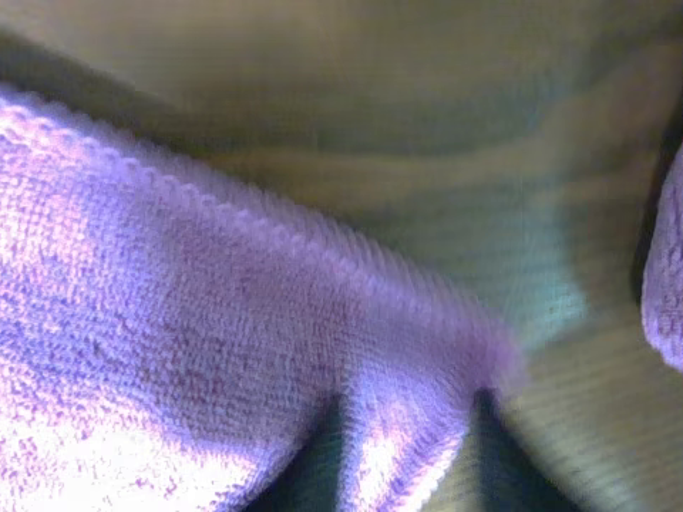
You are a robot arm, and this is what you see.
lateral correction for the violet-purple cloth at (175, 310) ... left
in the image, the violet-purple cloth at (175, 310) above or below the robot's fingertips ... above
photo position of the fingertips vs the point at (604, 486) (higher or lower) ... higher
